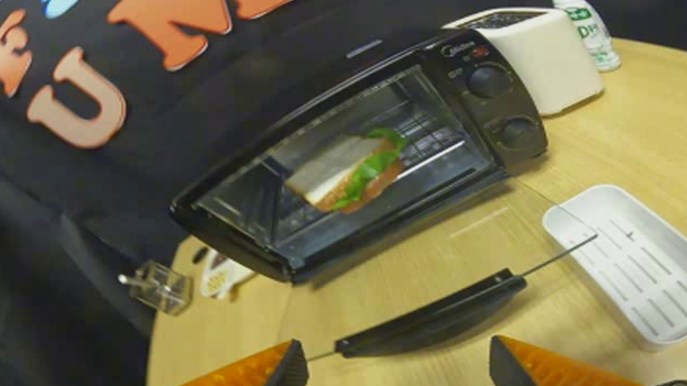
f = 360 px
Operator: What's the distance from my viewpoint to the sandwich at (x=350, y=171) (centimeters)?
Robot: approximately 36.6 centimeters
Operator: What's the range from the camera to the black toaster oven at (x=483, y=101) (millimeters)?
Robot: approximately 293 millimeters
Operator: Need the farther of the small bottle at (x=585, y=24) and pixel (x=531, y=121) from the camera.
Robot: the small bottle at (x=585, y=24)
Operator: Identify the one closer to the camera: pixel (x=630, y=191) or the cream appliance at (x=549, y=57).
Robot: pixel (x=630, y=191)
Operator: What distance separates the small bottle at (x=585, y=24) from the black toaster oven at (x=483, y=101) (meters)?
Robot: approximately 0.313 meters
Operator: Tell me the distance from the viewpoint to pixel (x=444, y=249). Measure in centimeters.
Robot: approximately 34.5 centimeters
